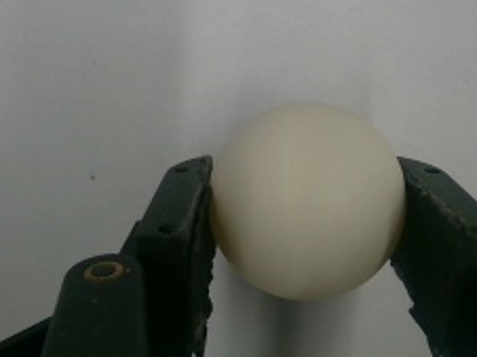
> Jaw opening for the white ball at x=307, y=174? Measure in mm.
34 mm or so.
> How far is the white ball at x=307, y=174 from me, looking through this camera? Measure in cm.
The depth is 7.3 cm.
